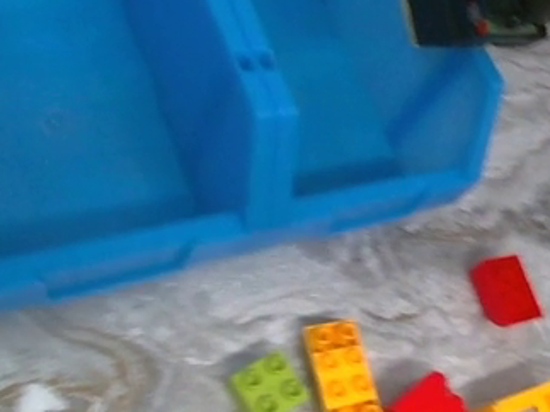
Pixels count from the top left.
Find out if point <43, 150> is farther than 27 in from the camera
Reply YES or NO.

NO

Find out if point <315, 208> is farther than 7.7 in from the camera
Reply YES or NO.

YES

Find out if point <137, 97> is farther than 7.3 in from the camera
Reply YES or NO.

YES

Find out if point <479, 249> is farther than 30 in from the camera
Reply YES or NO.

NO

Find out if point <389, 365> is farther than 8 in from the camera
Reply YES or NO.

YES

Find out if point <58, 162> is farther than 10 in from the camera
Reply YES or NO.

YES

